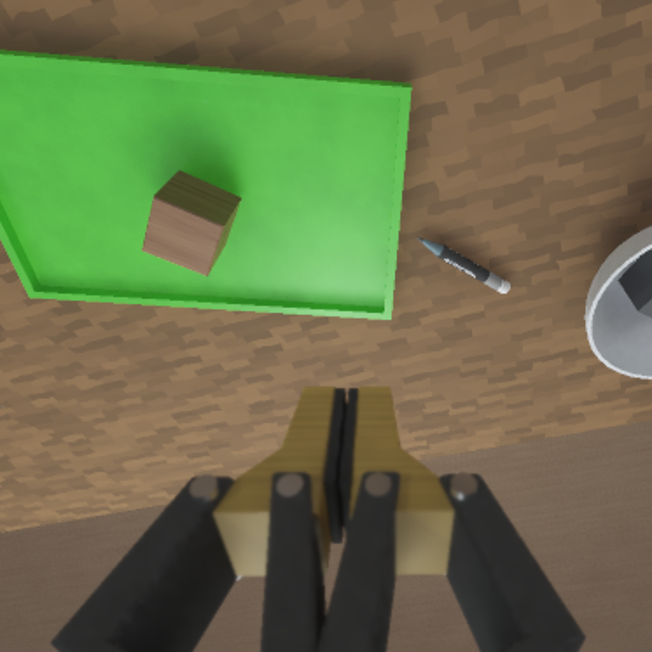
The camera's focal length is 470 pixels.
The side-to-side move that centers the gripper on the marker seen at (467, 266) is 7.1 cm to the right.
Laterally, the tray seen at (145, 123) lies away from the gripper tips by 15.4 cm to the left.
Lining my fingers up with the block seen at (189, 222) takes a sideways move of 12.2 cm to the left.
Compared with the jaws, the surface at (334, 44) is off to the left.
The axial distance from the jaws to the tray seen at (145, 123) is 25.4 cm.
The remaining forward travel before the fingers are even with the block seen at (189, 222) is 21.1 cm.
